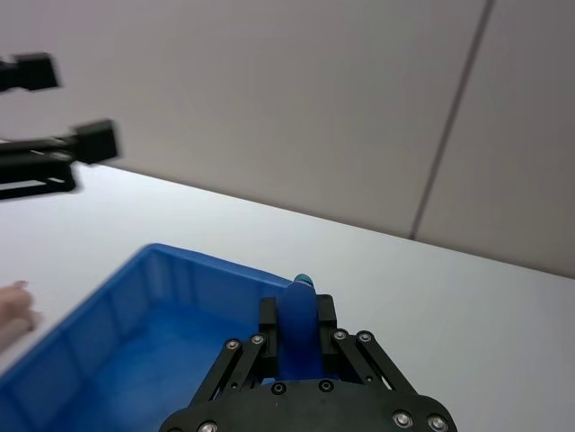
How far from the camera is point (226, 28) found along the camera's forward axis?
466 mm

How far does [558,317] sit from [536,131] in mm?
223

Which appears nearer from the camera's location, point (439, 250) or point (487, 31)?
point (487, 31)

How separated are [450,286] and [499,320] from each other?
6.5 centimetres

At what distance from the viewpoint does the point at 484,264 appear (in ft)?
1.61

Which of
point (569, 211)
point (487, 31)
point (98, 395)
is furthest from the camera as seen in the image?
point (569, 211)

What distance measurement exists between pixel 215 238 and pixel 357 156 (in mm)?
231

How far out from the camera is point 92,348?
12.04 inches

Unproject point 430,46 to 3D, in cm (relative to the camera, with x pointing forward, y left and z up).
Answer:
(39.9, -16.5, 19.3)

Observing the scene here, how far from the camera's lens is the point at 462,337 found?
15.26 inches

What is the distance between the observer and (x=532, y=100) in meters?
0.39

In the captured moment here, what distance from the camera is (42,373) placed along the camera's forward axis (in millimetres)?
260

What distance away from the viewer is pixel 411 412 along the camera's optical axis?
0.333 feet

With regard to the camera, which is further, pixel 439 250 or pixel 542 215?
pixel 439 250

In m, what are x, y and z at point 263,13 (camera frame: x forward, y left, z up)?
(0.442, 0.028, 0.254)

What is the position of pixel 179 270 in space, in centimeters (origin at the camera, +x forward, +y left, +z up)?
(36.0, 10.9, -5.5)

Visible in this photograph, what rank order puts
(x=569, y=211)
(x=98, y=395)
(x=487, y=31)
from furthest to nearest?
(x=569, y=211) → (x=487, y=31) → (x=98, y=395)

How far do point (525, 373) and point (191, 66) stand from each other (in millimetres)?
556

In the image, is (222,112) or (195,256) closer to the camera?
(195,256)

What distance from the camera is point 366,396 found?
0.353 feet

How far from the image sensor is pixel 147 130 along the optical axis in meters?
0.59

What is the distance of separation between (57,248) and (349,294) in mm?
378

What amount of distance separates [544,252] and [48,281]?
0.63 m
